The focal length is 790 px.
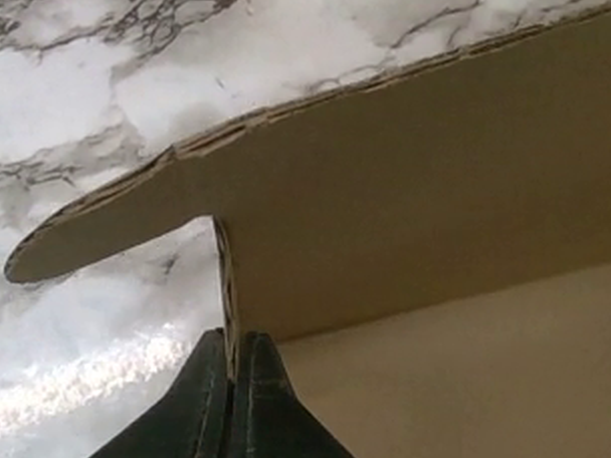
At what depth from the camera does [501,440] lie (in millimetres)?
254

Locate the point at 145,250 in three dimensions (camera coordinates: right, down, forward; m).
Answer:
(-0.054, 0.007, 0.264)

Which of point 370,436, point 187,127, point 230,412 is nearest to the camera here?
point 230,412

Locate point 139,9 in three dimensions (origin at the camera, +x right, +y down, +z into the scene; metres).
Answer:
(-0.060, -0.079, 0.282)

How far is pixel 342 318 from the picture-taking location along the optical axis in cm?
24.8

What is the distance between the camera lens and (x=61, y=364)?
0.834ft

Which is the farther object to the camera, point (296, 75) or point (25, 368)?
point (296, 75)

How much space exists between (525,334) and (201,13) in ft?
0.52

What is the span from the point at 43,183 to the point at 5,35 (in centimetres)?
5.7

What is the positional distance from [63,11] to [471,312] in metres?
0.18

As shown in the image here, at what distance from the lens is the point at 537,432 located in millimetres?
255

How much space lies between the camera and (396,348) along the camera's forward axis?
257 mm

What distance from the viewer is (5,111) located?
27.0 centimetres

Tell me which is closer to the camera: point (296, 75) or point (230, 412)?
point (230, 412)

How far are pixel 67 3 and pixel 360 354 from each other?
0.16 metres

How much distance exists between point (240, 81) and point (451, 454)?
0.477 ft

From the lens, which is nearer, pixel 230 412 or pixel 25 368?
pixel 230 412

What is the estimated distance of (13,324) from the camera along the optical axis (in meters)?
0.26

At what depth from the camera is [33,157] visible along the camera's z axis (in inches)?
10.54

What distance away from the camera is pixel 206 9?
0.931 ft

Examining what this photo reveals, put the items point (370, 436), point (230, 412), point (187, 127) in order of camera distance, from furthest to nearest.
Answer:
point (187, 127)
point (370, 436)
point (230, 412)

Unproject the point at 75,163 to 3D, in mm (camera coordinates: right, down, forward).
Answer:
(-79, -22, 268)
